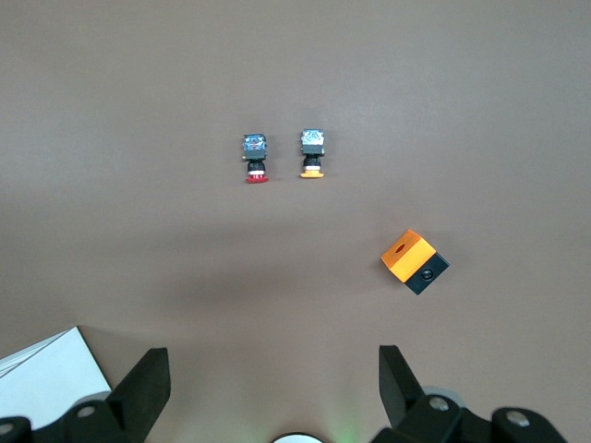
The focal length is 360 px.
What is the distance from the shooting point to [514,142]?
23.34 inches

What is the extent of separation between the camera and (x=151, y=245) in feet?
2.12

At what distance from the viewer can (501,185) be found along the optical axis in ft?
1.99

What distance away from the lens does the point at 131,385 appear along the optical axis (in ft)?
0.40

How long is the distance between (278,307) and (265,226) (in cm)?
15.4

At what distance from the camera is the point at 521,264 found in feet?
2.06

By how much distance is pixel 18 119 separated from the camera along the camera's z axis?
2.023 feet

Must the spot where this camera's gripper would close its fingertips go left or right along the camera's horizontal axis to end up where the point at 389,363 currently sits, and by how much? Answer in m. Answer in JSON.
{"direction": "right", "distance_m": 0.046}

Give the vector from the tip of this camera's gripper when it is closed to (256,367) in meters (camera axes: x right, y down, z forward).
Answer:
(-0.068, 0.217, 0.517)

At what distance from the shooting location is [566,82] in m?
0.57

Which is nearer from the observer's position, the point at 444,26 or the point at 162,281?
the point at 444,26

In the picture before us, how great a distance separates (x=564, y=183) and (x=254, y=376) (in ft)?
2.14

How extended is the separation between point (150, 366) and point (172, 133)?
0.54 m

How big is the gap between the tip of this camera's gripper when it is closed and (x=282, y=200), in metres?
0.47

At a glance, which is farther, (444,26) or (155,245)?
(155,245)

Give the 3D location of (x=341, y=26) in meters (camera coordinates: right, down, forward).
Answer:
(0.070, -0.317, 0.572)

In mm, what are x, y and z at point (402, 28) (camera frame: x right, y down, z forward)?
(168, -313, 569)

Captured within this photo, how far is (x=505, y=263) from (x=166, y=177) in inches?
24.27

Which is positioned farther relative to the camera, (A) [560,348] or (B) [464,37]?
(A) [560,348]

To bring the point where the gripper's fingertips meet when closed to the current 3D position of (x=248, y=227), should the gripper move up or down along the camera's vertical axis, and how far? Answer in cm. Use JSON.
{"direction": "up", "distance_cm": 5.2}

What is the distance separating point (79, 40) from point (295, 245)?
50.2 cm

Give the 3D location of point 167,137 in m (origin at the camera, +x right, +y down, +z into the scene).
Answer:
(-0.224, -0.146, 0.613)

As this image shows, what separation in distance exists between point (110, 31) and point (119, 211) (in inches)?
11.87

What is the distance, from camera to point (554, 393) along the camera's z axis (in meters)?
0.67

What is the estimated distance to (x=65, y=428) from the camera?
99mm
